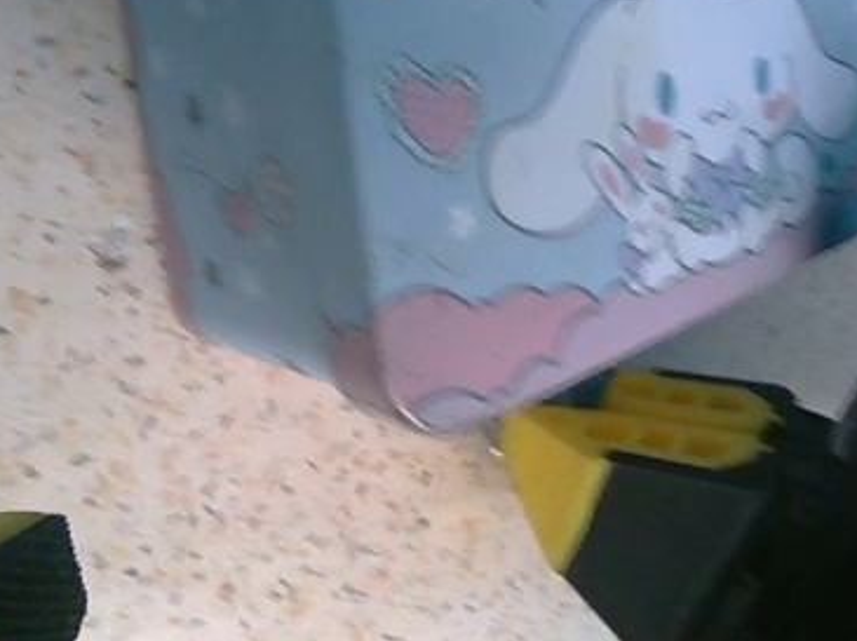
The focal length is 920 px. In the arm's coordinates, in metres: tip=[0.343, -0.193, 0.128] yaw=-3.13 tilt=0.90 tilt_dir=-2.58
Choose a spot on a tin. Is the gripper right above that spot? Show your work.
Tin: pixel (459, 19)
Spot straight below the gripper: (78, 386)
Offset right in the image ~ 0.028 m
Offset up in the image ~ 0.063 m
Image right, in the arm's axes = (cos(yaw), sin(yaw)) = (cos(-3.13), sin(-3.13)) = (-1.000, -0.012)
Image up, in the arm's axes = (-sin(yaw), cos(yaw)) = (0.012, -1.000)
Move = offset right * image right + offset up * image up = 0.028 * (-1.000, -0.012) + 0.063 * (0.012, -1.000) = (-0.027, -0.063) m
New position = tip + move = (0.343, -0.193) + (-0.027, -0.063) = (0.316, -0.256) m
Length of the move = sqrt((-0.027)**2 + (-0.063)**2) = 0.069 m
Lined up (within 0.02 m)? 0.069 >= 0.02, so no
